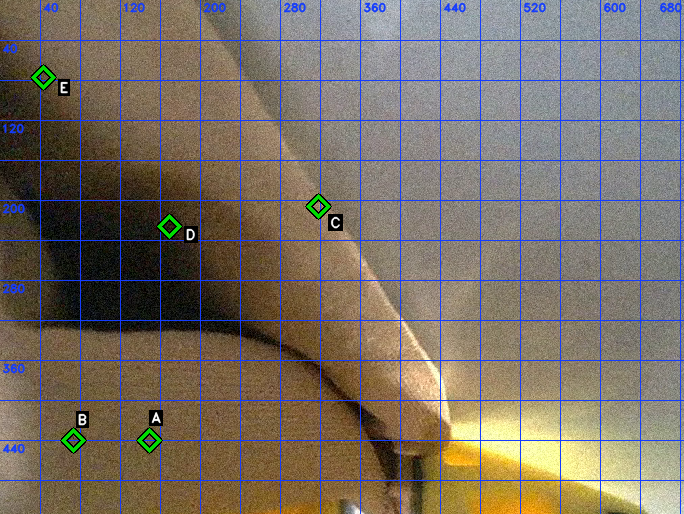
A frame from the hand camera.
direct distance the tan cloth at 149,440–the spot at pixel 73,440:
0.007 meters
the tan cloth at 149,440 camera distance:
0.057 meters
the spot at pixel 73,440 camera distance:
0.055 meters
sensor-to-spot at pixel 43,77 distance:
0.061 meters
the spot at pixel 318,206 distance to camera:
0.066 meters
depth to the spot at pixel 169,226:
0.070 meters
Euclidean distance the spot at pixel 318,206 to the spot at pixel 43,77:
0.034 meters
